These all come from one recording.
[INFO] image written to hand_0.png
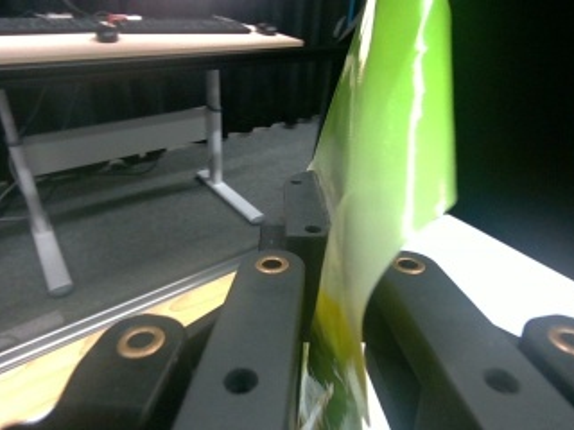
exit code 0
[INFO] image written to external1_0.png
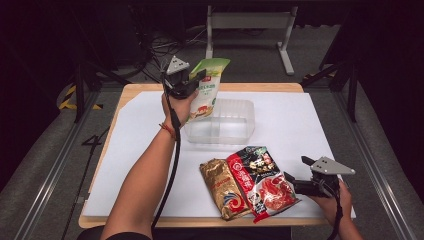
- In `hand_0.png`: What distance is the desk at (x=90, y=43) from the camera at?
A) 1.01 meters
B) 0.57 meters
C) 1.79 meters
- A)
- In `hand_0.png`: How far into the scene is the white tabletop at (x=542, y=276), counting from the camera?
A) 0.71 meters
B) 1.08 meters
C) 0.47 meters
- C)
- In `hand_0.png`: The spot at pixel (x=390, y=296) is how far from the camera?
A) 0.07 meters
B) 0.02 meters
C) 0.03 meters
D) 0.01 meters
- A)
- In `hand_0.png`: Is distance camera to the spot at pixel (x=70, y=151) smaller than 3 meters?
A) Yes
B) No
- A)
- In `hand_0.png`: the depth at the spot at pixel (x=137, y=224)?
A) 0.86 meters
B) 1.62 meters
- B)
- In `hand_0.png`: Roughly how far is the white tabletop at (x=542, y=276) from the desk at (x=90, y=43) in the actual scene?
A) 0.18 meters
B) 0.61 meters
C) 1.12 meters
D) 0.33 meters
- C)
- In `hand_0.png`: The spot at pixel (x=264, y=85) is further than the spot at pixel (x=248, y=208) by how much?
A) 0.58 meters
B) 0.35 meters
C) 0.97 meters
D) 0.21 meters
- A)
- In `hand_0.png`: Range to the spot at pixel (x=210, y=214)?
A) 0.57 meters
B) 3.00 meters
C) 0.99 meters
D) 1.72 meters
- D)
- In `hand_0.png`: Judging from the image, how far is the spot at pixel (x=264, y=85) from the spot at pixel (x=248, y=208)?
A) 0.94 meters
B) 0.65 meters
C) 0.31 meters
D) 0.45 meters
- A)
